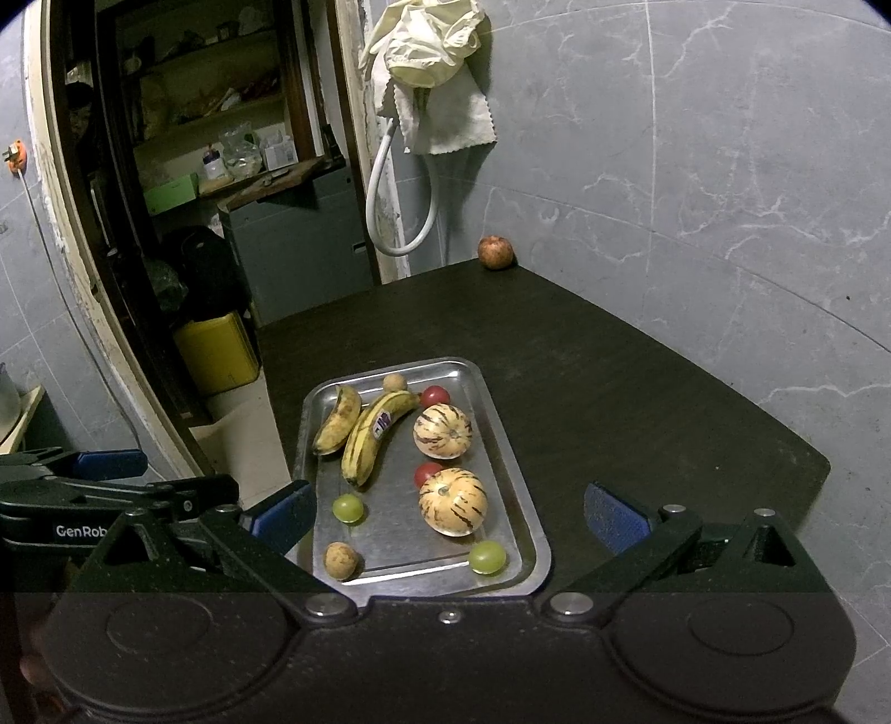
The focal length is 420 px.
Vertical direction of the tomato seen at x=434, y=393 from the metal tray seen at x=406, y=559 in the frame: up
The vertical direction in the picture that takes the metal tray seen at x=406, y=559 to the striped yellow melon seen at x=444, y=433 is up.
